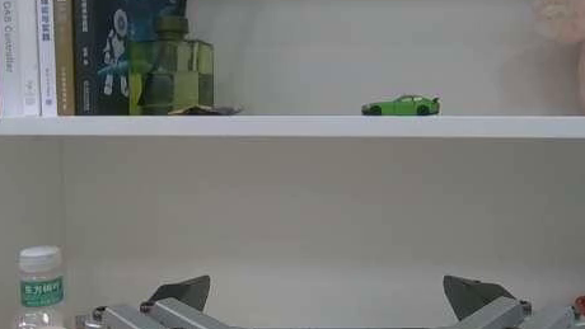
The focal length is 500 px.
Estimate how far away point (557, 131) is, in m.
0.42
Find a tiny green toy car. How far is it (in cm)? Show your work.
Location: (406, 106)
Edge pixels: (364, 105), (439, 105)
Size in the image = 439 - 364 = 75 px
True size: about 7.9 cm
Distance from the camera = focal length * true size / size in the image = 500 * 7.9 / 75 = 52.7 cm
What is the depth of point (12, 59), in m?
0.54
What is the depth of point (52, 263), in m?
0.53
